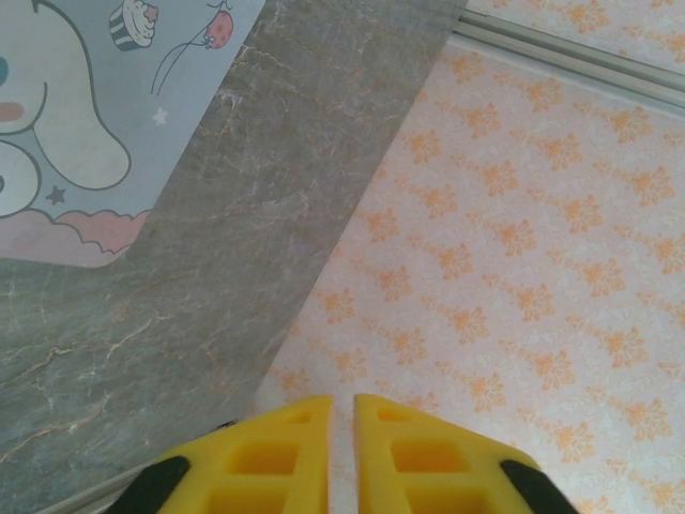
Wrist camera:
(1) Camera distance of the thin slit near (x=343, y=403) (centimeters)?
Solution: About 63.7 cm.
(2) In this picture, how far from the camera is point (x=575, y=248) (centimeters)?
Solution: About 58.5 cm.
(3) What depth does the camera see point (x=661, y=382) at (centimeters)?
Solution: About 53.7 cm.
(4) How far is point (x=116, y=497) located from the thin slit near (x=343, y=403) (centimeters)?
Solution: About 32.5 cm.
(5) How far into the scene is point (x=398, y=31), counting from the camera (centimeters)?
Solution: About 45.5 cm.
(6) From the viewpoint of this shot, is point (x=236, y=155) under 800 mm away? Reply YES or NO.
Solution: YES.
